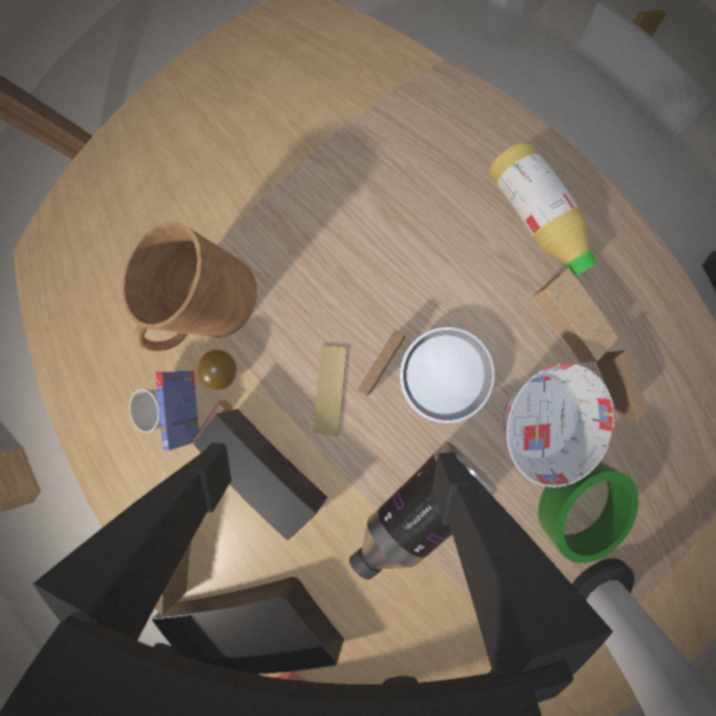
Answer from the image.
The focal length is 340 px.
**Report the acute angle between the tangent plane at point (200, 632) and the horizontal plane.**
0 deg

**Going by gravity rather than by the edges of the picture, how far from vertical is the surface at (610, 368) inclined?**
1 deg

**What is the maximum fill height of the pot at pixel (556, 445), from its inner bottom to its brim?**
49 mm

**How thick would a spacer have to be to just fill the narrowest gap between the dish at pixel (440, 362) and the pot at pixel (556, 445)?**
18 mm

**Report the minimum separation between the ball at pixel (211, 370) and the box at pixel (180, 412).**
23 mm

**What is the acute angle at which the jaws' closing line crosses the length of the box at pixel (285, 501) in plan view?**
40 deg

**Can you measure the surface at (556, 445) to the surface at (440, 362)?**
141 mm

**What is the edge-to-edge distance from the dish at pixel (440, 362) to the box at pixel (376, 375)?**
8 mm

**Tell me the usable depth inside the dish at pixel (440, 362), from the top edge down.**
16 mm

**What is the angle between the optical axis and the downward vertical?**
9 deg

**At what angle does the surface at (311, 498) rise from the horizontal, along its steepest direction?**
89 deg

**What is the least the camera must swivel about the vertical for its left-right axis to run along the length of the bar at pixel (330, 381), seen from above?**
85 deg

